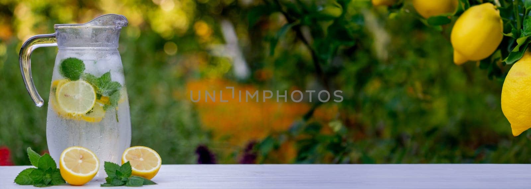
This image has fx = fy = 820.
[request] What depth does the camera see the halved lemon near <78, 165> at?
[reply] 4.1 feet
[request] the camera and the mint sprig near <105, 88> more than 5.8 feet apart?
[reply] no
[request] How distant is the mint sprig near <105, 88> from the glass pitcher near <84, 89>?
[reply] 0.1 feet
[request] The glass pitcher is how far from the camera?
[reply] 4.3 feet
